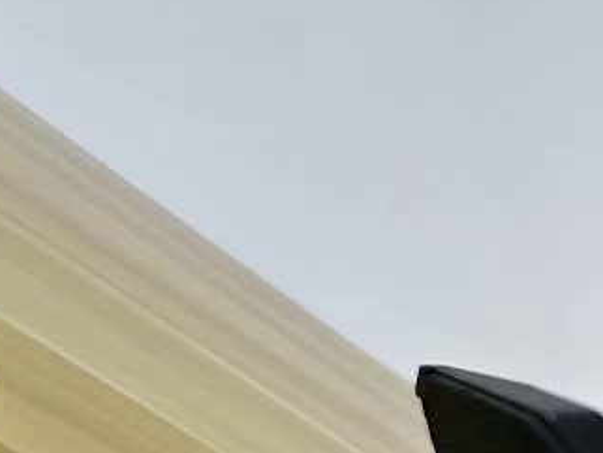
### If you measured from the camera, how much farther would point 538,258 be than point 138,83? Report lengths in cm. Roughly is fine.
14 centimetres.

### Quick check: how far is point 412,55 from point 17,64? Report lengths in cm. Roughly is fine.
36 centimetres.

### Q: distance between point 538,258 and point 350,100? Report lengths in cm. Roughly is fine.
28 centimetres.

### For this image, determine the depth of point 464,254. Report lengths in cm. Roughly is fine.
66 centimetres.

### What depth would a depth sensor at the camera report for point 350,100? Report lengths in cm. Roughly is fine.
58 centimetres.

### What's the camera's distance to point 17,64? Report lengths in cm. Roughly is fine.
51 centimetres.

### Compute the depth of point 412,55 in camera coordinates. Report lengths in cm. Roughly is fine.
58 centimetres.

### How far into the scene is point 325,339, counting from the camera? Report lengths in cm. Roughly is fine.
65 centimetres.

